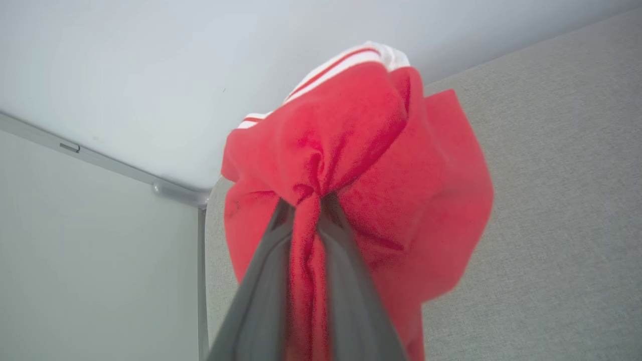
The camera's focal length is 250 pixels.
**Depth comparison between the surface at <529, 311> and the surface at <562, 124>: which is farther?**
surface at <562, 124>

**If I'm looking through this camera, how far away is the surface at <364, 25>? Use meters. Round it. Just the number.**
0.42

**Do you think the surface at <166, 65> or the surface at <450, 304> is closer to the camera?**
surface at <450, 304>

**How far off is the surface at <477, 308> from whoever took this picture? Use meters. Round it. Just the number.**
0.25

